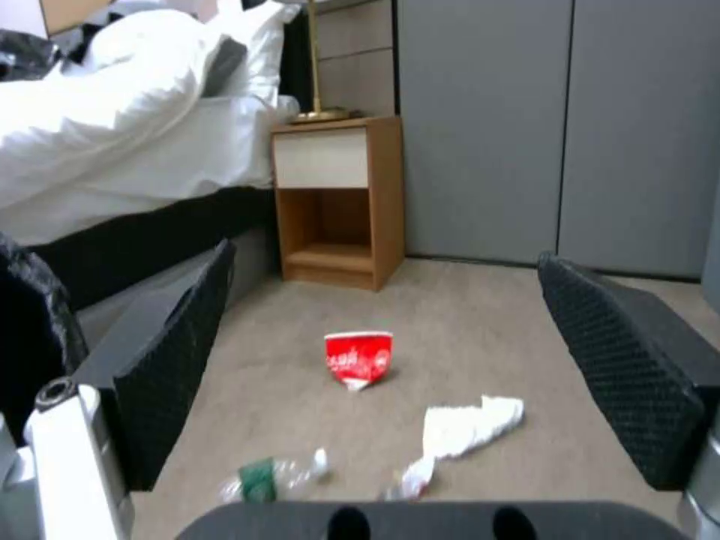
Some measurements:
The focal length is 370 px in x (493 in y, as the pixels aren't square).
- pixel column 207, row 393 observed depth: 836 mm
- pixel column 126, row 26 range from camera: 1003 mm
- pixel column 161, row 190 distance to camera: 907 mm
- depth order pixel column 570, row 408 vs pixel column 340, row 312 - farther: Pixel column 340, row 312
